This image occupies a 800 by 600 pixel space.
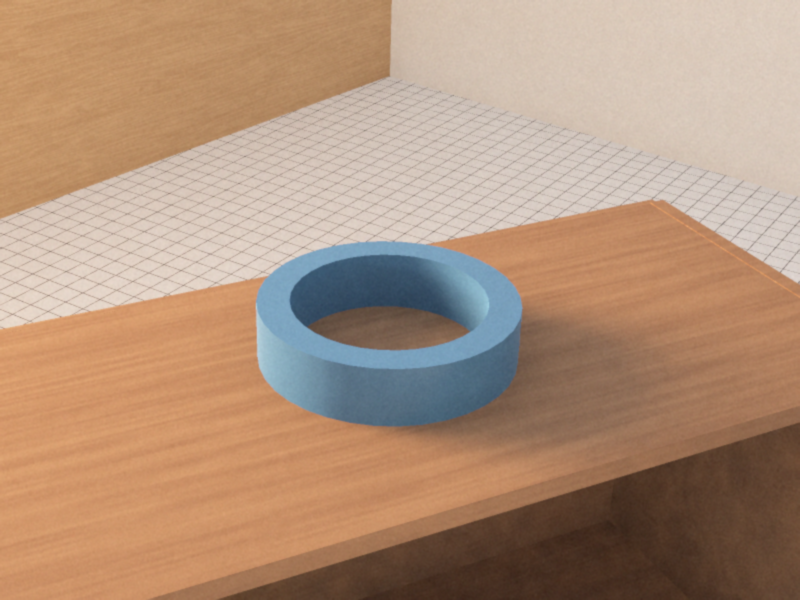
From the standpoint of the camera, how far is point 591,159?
3.87 metres

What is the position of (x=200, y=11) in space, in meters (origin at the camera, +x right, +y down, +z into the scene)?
(-0.574, -0.830, 3.706)

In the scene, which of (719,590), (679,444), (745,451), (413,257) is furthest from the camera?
(719,590)

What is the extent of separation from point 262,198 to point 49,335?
10.077ft

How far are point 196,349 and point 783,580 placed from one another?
0.30 meters

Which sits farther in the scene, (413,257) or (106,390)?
(413,257)

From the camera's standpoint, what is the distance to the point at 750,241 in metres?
3.40

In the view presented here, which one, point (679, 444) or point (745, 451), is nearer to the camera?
point (679, 444)

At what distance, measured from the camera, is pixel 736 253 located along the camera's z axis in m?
0.59

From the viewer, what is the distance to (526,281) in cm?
55.9

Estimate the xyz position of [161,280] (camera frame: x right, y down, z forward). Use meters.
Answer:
(-0.577, -0.047, 3.116)

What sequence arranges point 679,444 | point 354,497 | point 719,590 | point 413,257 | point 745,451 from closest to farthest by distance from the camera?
point 354,497, point 679,444, point 413,257, point 745,451, point 719,590

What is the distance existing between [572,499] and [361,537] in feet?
1.06

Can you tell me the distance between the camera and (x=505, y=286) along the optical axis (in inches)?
19.78

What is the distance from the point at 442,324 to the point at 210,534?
156mm

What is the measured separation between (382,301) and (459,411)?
0.282 ft

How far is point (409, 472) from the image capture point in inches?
17.09

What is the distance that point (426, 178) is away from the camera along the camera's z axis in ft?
12.17

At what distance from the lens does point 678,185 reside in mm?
3715

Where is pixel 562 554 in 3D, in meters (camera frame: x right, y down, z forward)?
(0.088, 0.139, 0.701)

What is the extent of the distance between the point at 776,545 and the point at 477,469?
227mm

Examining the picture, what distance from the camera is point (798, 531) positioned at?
0.58 meters

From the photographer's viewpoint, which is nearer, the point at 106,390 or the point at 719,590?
the point at 106,390
